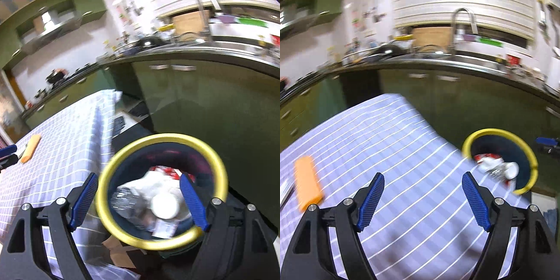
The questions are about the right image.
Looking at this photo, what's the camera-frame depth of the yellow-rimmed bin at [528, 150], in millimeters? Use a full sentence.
The camera sees the yellow-rimmed bin at [528, 150] at a depth of 308mm.
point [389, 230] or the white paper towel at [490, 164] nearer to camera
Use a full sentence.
Between the white paper towel at [490, 164] and point [389, 230], the nearer to the camera turns out to be point [389, 230].
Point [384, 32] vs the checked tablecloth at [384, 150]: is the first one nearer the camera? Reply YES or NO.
NO.
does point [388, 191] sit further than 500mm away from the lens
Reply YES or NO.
NO.
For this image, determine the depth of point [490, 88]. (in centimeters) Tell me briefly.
Point [490, 88] is at a depth of 55.1cm.
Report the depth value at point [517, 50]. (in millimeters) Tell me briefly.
Point [517, 50] has a depth from the camera of 698mm.
